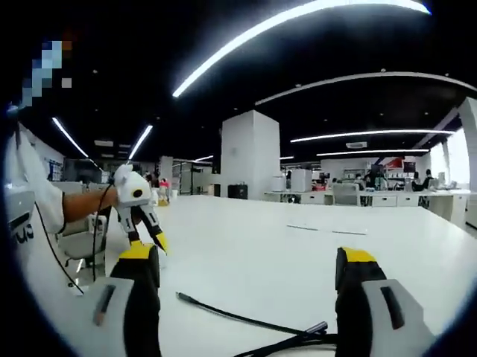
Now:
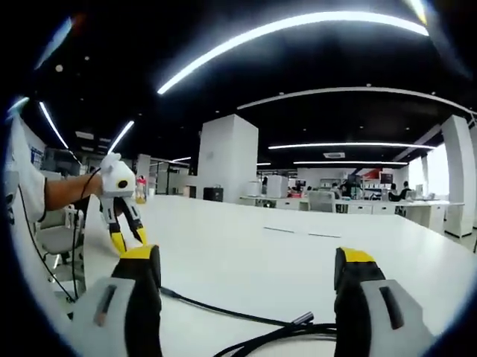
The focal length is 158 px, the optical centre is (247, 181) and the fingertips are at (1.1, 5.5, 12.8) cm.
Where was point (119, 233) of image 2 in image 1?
[138, 241]
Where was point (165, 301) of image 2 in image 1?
[181, 306]
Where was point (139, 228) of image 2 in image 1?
[159, 234]
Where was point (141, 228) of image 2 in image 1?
[160, 234]
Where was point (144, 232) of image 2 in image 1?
[163, 237]
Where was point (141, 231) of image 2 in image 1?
[160, 237]
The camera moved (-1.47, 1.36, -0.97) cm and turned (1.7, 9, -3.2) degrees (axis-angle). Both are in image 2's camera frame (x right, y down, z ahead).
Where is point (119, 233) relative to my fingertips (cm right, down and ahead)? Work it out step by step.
In image 1: (138, 241)
Lens distortion: too large to triangulate
Depth by eye ≈ 20.9 cm
Right of the camera ≈ -23.7 cm
Down from the camera ≈ 9.8 cm
From the fingertips = (right, down, depth) − fingertips = (-23.7, 9.8, 20.9) − (1.1, 5.5, 12.8) = (-24.8, 4.3, 8.1) cm
Would the fingertips close on that exact spot? no
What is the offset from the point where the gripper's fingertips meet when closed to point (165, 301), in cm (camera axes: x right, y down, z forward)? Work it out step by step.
In image 1: (181, 306)
Lens distortion: noticeable, but triangulation still works here
Corrected for the turn = (181, 306) rotated by (-1.7, -9, 3.2) degrees = (139, 320)
Parallax in x = 139 − 165 = -26 px
Pixels from centre = 139 − 247 = -108 px
Depth = (focal length × move right − pixels from centre × move ahead) / parallax = (158 × (-1.47) − (-108) × (-0.97)) / (-26) = (-232.26 − 104.76) / (-26) = -337.02 / (-26) = 13.0 cm
Right of the camera ≈ -10.0 cm
Down from the camera ≈ 14.7 cm
From the fingertips = (right, down, depth) − fingertips = (-10.0, 14.7, 13.0) − (1.1, 5.5, 12.8) = (-11.1, 9.2, 0.2) cm
Would the fingertips close on that exact spot? no
